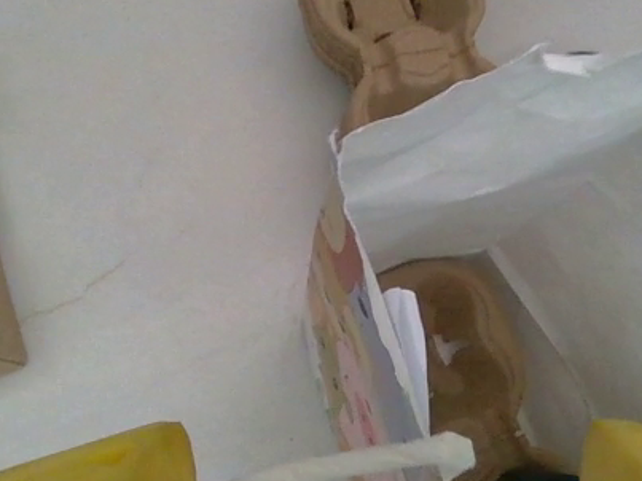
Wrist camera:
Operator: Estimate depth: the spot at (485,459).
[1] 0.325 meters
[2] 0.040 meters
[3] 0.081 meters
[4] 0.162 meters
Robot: [1] 0.325 meters
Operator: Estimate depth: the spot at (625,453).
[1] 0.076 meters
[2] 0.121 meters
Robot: [1] 0.076 meters
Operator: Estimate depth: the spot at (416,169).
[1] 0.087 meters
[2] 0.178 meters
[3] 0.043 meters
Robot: [2] 0.178 meters
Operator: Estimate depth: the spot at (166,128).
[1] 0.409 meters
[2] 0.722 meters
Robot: [1] 0.409 meters
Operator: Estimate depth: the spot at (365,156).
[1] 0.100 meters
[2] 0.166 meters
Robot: [2] 0.166 meters
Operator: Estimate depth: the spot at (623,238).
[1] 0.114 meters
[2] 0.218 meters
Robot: [2] 0.218 meters
